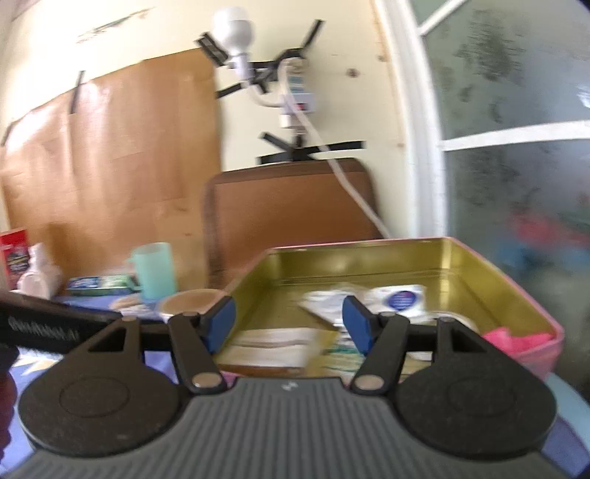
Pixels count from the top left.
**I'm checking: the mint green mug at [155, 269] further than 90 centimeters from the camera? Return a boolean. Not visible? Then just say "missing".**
false

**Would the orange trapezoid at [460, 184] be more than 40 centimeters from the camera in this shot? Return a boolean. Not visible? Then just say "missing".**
missing

